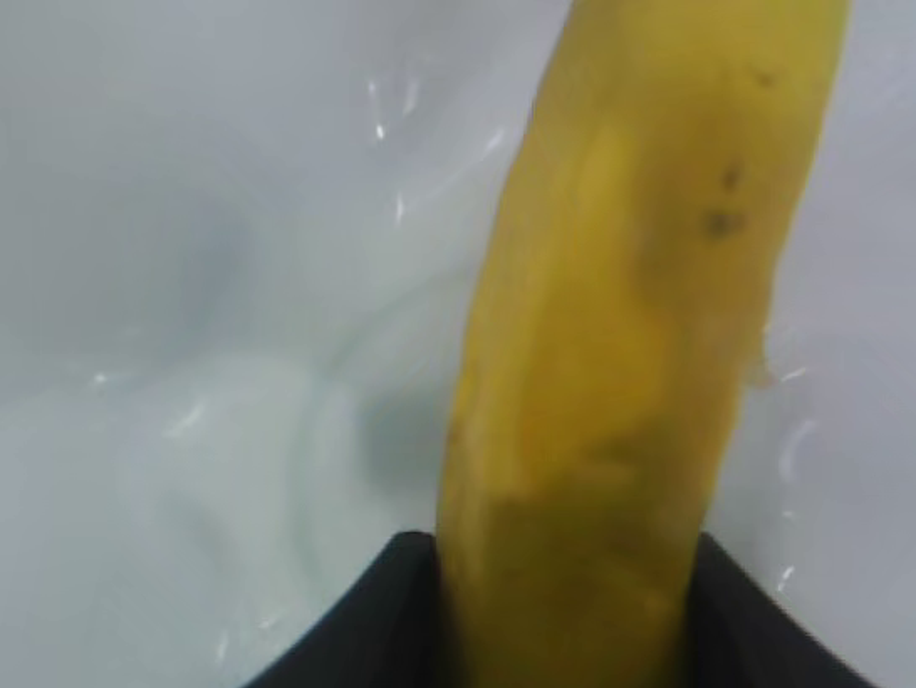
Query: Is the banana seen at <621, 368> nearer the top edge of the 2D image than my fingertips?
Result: Yes.
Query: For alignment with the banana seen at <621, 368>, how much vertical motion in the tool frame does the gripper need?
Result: On the wrist cam picture, the banana seen at <621, 368> is away from where the fingers aim, vertically, by 4.1 centimeters up.
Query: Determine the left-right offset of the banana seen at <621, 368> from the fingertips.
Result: The sideways correction needed to align the end effector with the banana seen at <621, 368> is 0.7 centimeters right.
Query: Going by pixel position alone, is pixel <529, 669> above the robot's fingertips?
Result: No.
